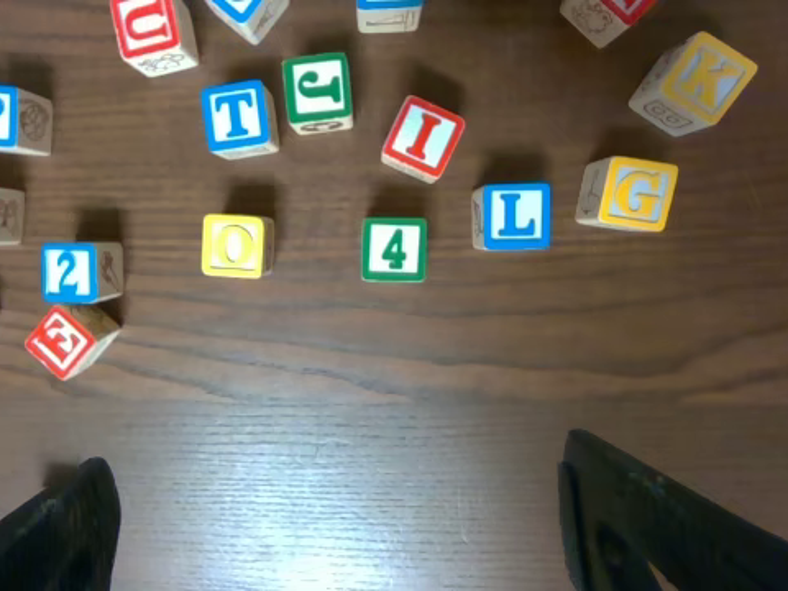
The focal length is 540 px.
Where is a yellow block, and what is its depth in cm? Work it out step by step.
Position in the image: (711, 74)
Edge pixels: (678, 59), (736, 96)
Size in the image = sqrt((736 - 678)**2 + (96 - 59)**2) = 69 px
Real size ~ 3.0 cm
Depth = focal length * real size / size in the image = 540 * 3.0 / 69 = 23.5 cm
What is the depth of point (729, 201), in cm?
26.6
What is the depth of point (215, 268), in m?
0.263
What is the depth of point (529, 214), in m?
0.246
